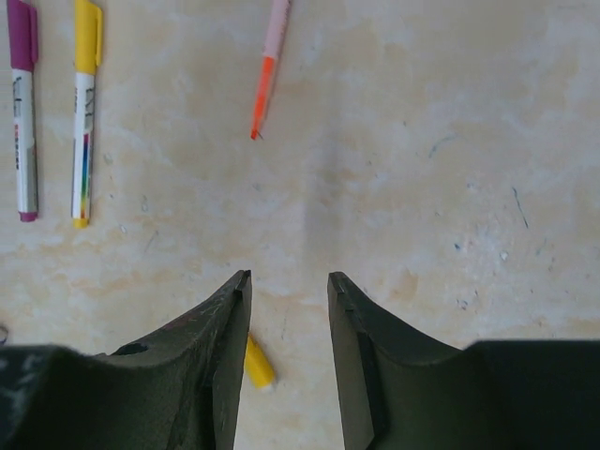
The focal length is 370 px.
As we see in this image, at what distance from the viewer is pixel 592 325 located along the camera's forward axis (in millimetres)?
205

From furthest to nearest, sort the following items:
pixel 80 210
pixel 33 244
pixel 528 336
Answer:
pixel 33 244 → pixel 80 210 → pixel 528 336

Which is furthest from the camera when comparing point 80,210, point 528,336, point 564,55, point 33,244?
point 33,244

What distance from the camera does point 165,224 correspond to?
24.2cm

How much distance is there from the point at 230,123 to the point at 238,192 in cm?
4.2

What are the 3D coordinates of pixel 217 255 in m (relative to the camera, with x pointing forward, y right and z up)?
(0.240, -0.053, -0.018)

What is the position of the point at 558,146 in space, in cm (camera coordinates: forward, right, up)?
(19.0, 13.5, 4.3)

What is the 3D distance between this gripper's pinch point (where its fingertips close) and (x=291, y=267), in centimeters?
8.3

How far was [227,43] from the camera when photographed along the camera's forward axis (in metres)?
0.211

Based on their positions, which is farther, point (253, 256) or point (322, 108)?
point (253, 256)

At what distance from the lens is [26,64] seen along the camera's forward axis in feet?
0.756

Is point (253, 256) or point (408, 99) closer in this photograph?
point (408, 99)

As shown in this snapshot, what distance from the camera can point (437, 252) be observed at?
0.699 ft

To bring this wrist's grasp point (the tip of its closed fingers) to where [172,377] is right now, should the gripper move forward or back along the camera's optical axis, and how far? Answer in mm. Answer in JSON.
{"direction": "back", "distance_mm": 95}

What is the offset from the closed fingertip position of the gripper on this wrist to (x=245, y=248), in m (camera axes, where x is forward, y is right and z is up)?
(0.086, -0.031, 0.007)

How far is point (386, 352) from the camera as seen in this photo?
0.070 m

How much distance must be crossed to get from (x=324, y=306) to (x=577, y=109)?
174 millimetres

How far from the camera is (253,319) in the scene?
24.4 centimetres

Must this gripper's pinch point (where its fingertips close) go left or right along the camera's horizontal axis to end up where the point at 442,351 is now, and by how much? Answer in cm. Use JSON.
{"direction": "right", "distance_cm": 3.2}

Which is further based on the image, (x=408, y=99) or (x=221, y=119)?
(x=221, y=119)

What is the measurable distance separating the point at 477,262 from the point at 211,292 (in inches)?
6.58

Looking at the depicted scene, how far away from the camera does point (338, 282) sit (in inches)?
5.12

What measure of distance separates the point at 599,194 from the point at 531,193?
0.108ft

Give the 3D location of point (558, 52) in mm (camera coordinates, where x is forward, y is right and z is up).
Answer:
(182, 129, 88)

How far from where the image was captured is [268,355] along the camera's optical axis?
9.75 inches

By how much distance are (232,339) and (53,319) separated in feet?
0.808

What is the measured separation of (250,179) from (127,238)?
0.099 meters
